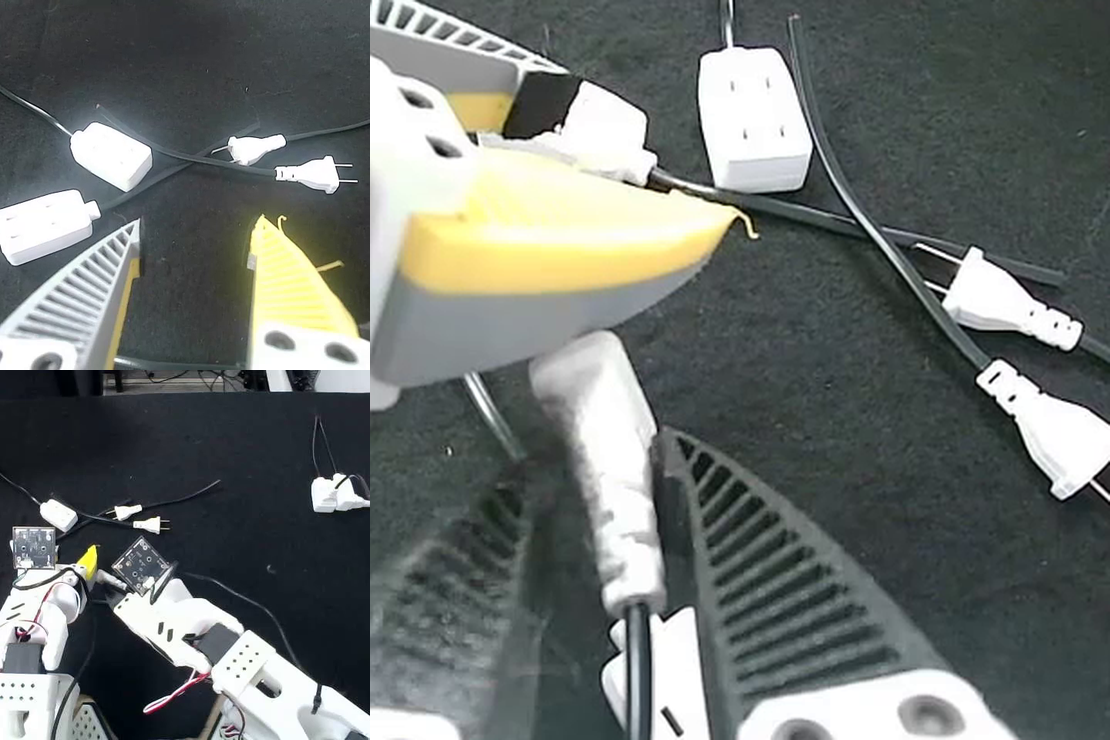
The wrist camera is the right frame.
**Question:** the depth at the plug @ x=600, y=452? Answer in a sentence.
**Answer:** From the lens, the plug @ x=600, y=452 is about 0.128 meters away.

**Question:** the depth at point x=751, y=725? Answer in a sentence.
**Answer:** From the lens, point x=751, y=725 is about 0.075 meters away.

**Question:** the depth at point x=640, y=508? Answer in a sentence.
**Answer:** From the lens, point x=640, y=508 is about 0.125 meters away.

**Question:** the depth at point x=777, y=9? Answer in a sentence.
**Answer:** From the lens, point x=777, y=9 is about 0.308 meters away.

